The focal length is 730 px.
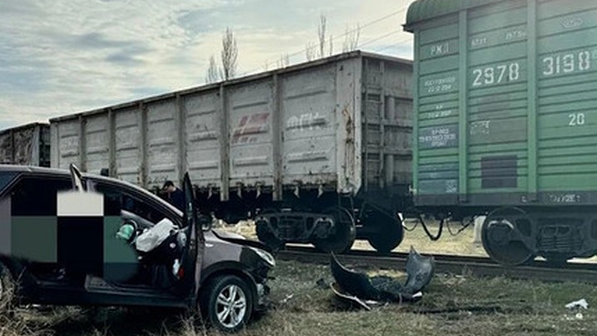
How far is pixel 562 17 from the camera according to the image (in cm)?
928

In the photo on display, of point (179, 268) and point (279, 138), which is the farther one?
point (279, 138)

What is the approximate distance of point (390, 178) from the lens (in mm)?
11721

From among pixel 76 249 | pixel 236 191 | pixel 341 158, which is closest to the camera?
pixel 76 249

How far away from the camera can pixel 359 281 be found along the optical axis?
7959 millimetres

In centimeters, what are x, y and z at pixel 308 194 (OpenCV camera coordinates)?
(16, 44, 1236)

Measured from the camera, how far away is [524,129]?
31.3ft

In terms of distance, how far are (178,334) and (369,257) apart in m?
6.22

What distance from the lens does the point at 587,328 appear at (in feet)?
21.3

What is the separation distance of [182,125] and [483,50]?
250 inches

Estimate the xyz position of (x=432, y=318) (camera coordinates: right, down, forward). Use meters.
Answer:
(1.26, 1.43, 7.05)

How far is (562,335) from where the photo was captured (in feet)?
20.3

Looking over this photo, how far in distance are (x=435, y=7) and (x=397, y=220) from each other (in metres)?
4.03

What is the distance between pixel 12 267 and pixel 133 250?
102cm

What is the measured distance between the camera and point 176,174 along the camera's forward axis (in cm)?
1430

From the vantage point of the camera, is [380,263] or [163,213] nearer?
[163,213]

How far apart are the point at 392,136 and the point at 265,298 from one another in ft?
17.6

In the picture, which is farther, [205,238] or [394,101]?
[394,101]

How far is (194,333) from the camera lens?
5.78 m

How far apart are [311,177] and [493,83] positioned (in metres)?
3.26

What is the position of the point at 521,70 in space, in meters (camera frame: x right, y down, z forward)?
(2.81, -1.23, 9.62)

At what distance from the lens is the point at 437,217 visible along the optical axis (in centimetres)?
1141

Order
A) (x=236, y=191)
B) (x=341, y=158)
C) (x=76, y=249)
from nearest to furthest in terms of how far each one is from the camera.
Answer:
1. (x=76, y=249)
2. (x=341, y=158)
3. (x=236, y=191)
